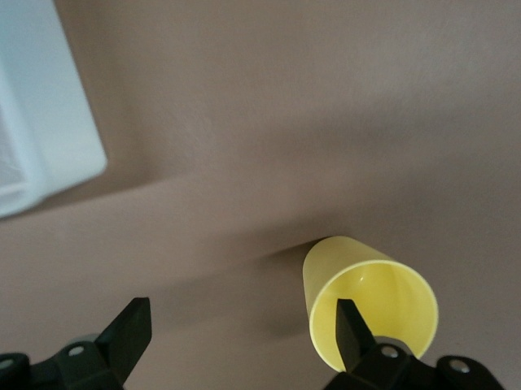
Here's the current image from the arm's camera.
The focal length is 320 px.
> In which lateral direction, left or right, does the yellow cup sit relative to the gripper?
right
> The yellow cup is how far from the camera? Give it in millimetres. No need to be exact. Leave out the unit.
214
